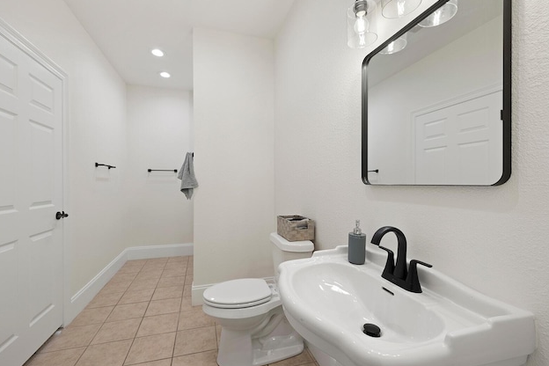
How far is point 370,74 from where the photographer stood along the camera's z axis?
1.15m

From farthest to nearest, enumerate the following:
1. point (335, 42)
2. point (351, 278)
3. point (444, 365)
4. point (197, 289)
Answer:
point (197, 289), point (335, 42), point (351, 278), point (444, 365)

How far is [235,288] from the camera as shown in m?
1.56

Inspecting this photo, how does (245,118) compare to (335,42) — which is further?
(245,118)

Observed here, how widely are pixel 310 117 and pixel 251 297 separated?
4.24 feet

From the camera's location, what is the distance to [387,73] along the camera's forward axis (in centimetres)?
107

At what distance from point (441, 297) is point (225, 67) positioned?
7.94ft

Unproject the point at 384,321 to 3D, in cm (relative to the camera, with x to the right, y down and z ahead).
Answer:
(40, 51, 86)

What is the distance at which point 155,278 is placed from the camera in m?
2.80

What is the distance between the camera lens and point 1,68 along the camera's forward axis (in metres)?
1.29

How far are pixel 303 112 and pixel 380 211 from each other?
1.03 meters

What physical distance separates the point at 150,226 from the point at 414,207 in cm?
361

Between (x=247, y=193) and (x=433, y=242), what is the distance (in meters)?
1.78

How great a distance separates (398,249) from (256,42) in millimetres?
2414

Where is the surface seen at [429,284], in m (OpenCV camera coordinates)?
(0.54, 0.36, 0.82)

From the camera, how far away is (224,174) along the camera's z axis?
2.34m

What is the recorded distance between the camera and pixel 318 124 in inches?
63.9

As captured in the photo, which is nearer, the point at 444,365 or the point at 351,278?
the point at 444,365

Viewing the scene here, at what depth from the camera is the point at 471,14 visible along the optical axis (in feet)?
2.45

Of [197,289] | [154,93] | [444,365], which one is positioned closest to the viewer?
[444,365]

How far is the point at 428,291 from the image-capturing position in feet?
2.69

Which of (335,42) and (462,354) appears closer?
(462,354)

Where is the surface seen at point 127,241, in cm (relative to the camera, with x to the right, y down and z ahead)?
(-215, 85, 340)
